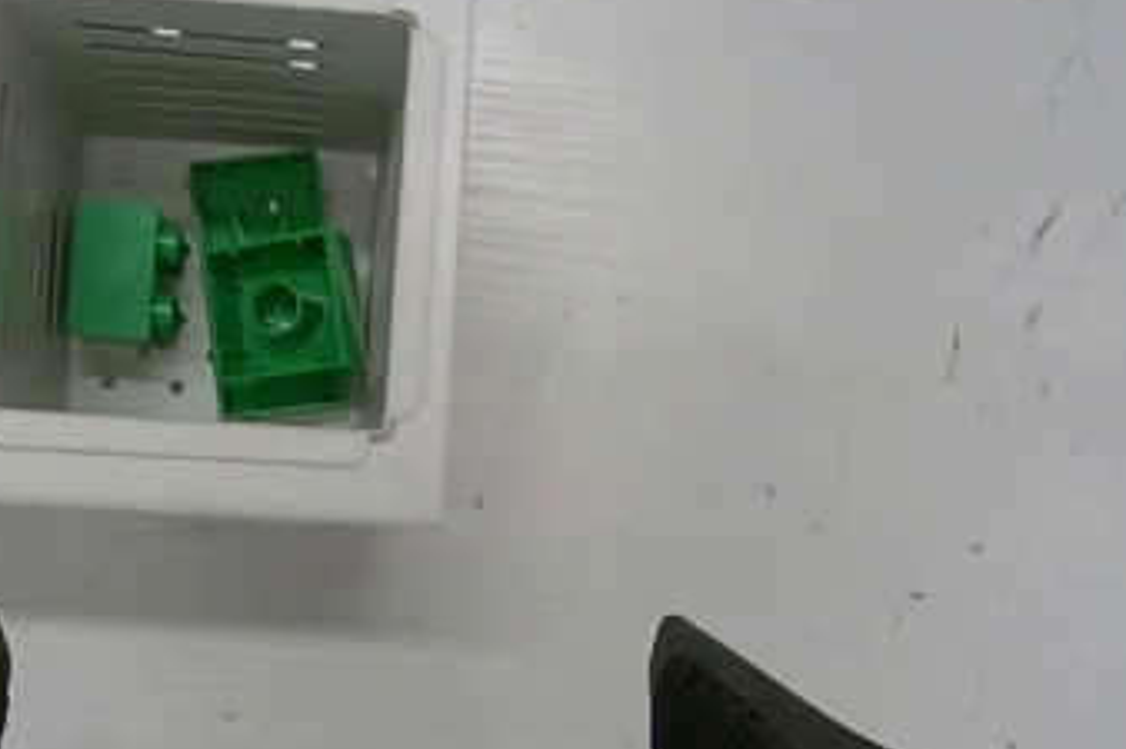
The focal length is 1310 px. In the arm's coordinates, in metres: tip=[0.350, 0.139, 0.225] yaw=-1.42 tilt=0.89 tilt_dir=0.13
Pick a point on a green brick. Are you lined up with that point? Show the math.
Green brick: pixel (128, 248)
Spot straight below the gripper: (330, 560)
Error right in the image ≈ -0.047 m
Error up in the image ≈ 0.074 m
Image right, in the arm's axes = (cos(yaw), sin(yaw)) = (cos(-1.42), sin(-1.42)) = (0.150, -0.989)
Image up, in the arm's axes = (-sin(yaw), cos(yaw)) = (0.989, 0.150)
Move = error right * image right + error up * image up = -0.047 * (0.150, -0.989) + 0.074 * (0.989, 0.150) = (0.066, 0.058) m
New position = tip + move = (0.350, 0.139) + (0.066, 0.058) = (0.416, 0.197) m
Distance to move = sqrt(0.066^2 + 0.058^2) = 0.088 m
Lined up (within 0.02 m)? 0.088 >= 0.02, so no
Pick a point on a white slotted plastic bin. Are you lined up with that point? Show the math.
White slotted plastic bin: pixel (48, 51)
Spot straight below the gripper: (330, 560)
Error right in the image ≈ -0.057 m
Error up in the image ≈ 0.106 m
Image right, in the arm's axes = (cos(yaw), sin(yaw)) = (cos(-1.42), sin(-1.42)) = (0.150, -0.989)
Image up, in the arm's axes = (-sin(yaw), cos(yaw)) = (0.989, 0.150)
Move = error right * image right + error up * image up = -0.057 * (0.150, -0.989) + 0.106 * (0.989, 0.150) = (0.096, 0.072) m
New position = tip + move = (0.350, 0.139) + (0.096, 0.072) = (0.446, 0.211) m
Distance to move = sqrt(0.096^2 + 0.072^2) = 0.120 m
Lined up (within 0.02 m)? 0.120 >= 0.02, so no
